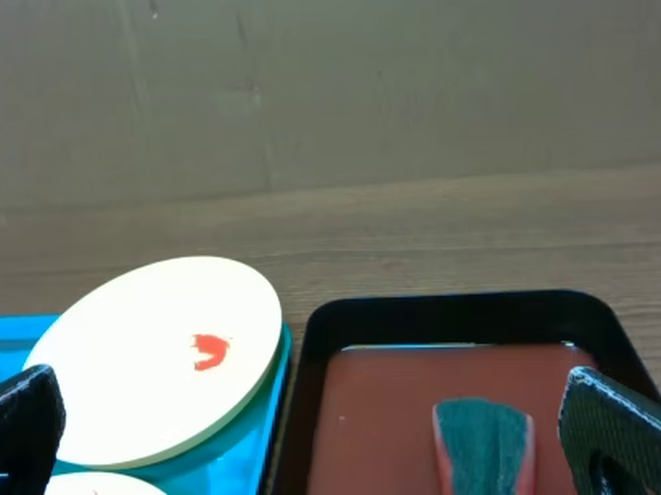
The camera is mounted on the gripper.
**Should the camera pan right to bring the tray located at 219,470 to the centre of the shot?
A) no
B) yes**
A

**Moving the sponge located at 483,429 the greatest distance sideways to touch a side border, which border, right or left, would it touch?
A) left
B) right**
A

